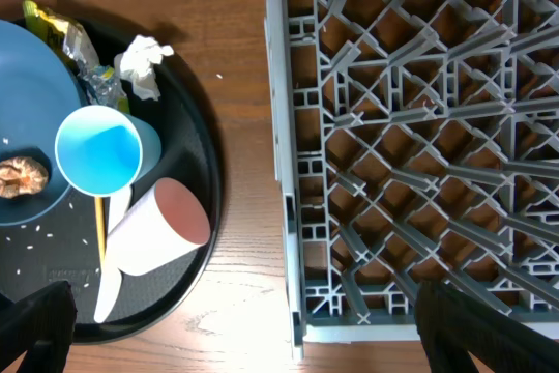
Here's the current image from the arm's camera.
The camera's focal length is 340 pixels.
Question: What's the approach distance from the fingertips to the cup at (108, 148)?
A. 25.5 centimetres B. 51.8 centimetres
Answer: A.

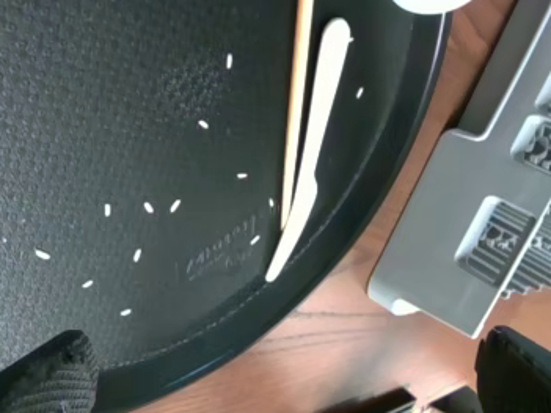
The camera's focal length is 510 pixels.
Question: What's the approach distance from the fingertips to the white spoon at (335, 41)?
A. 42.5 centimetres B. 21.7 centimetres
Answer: B.

